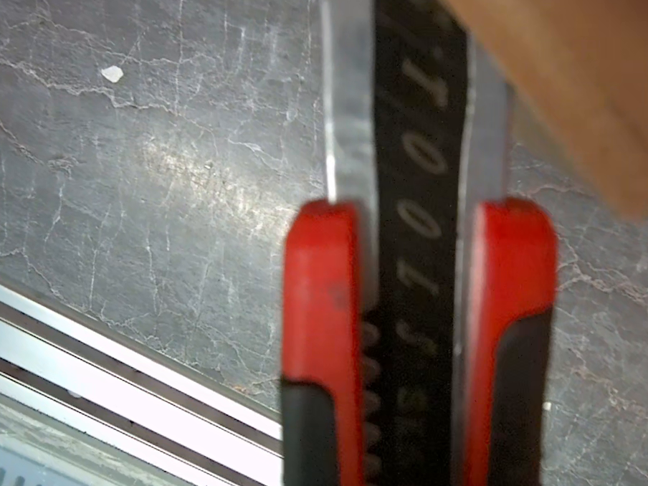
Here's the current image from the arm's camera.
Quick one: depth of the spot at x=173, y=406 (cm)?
It's roughly 27.9 centimetres from the lens.

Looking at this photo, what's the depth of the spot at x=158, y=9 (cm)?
The depth is 21.4 centimetres.

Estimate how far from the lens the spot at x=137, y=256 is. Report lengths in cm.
I'd say 25.3 centimetres.

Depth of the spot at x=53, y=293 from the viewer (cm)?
Its depth is about 26.8 centimetres.

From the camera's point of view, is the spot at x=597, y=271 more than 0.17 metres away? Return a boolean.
true

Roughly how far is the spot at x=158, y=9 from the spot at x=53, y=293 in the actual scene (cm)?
Somewhere around 14.1 centimetres.

